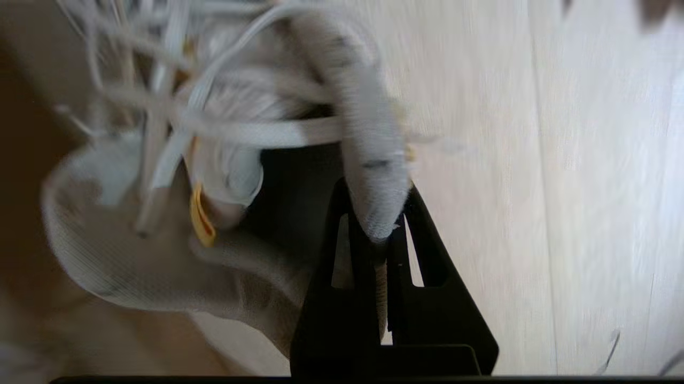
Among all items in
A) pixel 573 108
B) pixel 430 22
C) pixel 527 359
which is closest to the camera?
pixel 430 22

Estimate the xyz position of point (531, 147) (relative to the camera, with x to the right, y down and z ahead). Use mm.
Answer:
(186, -46, 338)

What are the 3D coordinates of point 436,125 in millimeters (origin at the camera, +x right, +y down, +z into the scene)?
(78, -57, 286)

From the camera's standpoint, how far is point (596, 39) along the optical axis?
322mm

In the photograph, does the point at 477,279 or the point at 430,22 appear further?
the point at 477,279

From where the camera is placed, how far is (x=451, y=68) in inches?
10.73

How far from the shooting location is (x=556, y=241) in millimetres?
408

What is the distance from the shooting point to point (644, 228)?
18.18 inches

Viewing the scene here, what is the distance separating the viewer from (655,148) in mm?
411

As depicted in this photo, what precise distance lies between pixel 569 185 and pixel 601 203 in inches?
2.82

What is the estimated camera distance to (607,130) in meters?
0.371

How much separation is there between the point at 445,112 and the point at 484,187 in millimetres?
94

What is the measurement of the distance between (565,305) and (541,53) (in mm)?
345

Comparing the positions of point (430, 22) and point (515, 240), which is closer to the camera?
point (430, 22)

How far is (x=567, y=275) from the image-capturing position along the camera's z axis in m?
0.441

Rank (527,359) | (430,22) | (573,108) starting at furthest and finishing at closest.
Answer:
(527,359)
(573,108)
(430,22)

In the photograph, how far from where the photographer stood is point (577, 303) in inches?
18.60

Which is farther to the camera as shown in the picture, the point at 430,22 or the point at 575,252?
the point at 575,252

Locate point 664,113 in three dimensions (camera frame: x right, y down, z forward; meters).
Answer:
(0.372, -0.092, 0.395)

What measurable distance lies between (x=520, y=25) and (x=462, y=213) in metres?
0.169

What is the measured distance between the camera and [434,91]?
0.274 metres

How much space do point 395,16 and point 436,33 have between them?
0.037m

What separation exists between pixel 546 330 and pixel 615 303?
0.435ft
